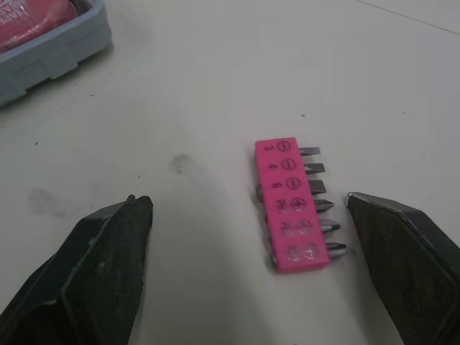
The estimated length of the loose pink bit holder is 5 cm.
